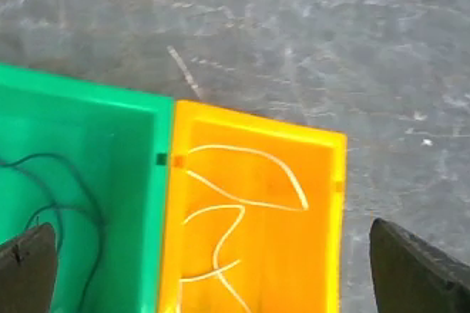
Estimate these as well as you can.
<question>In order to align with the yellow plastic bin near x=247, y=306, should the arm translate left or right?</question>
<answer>Right</answer>
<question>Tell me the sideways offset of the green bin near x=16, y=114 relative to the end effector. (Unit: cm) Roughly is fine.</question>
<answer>12 cm to the left</answer>
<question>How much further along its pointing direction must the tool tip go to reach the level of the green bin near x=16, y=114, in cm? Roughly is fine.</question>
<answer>15 cm</answer>
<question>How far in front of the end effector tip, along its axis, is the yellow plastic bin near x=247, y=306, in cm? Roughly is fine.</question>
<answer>10 cm</answer>
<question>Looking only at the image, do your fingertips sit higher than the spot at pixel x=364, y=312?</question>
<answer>Yes</answer>
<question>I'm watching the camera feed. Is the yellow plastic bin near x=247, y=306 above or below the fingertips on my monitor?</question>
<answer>Below</answer>
